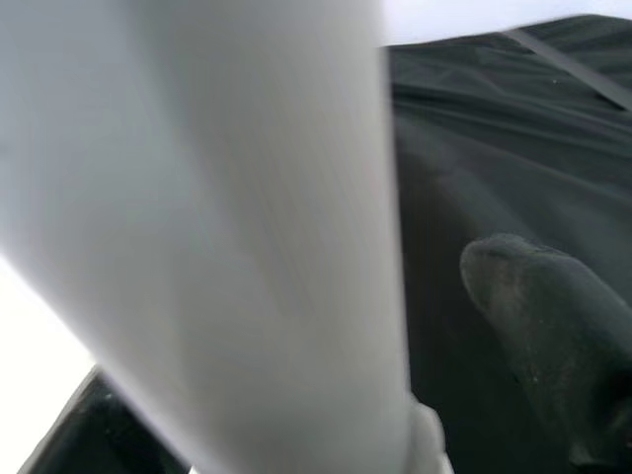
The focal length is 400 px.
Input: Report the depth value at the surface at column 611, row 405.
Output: Roughly 6.0 centimetres
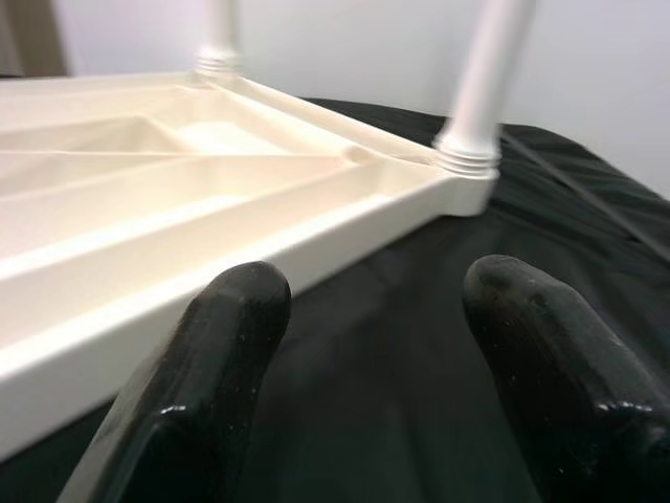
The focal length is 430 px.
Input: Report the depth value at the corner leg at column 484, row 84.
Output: Roughly 28.8 centimetres
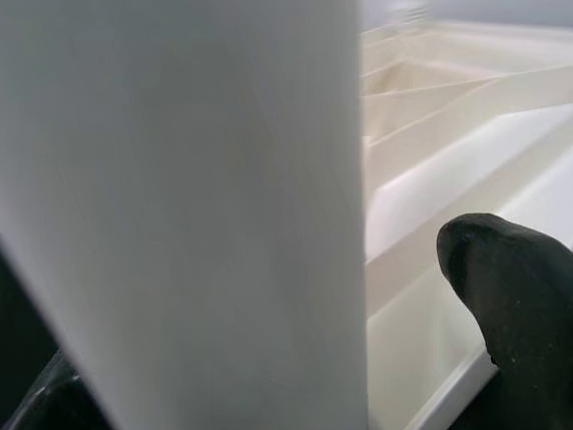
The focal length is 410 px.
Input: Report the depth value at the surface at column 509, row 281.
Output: Roughly 7.4 centimetres
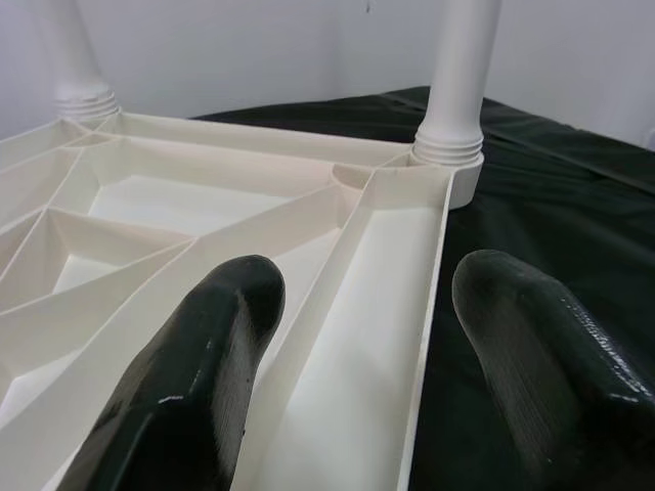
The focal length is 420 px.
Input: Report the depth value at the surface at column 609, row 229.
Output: Roughly 28.8 centimetres
